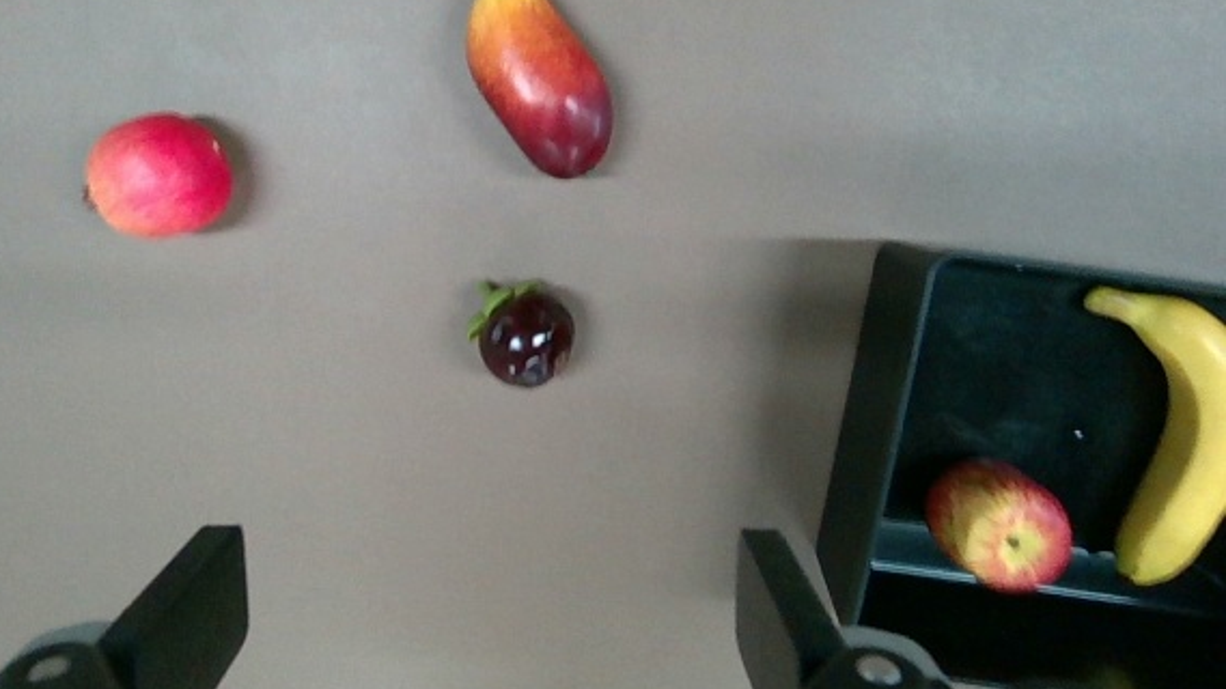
> Work out how far the box at pixel (983, 356) is from the banana at pixel (1171, 522). Report lengths in meters.
It comes to 0.146m.
> Would you mind estimating how wide the dark maroon fruit at pixel (524, 328) is (meters)?
Around 0.063m, I'd say.
> I need the actual distance from the apple at pixel (994, 517) to the dark maroon fruit at pixel (524, 328), not the on-screen one. Report lengths in meters.
I get 0.296m.
